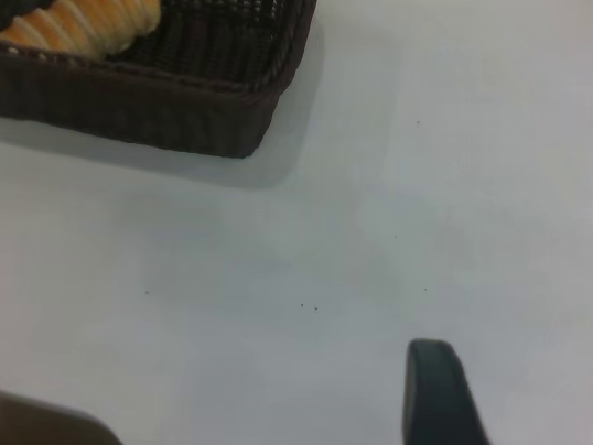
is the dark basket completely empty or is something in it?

it's not empty, there's a golden-brown bread-like item in it.

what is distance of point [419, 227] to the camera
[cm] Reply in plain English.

Approximately 50.1 cm.

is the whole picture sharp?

no, it's a bit soft overall and the dark shapes along the bottom edge are blurry.

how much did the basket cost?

can't tell from a photo

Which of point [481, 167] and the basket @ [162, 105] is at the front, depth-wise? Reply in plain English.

Should be the basket @ [162, 105].

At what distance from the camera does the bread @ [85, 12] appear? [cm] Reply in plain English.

The camera is 51.4 cm from the bread @ [85, 12].

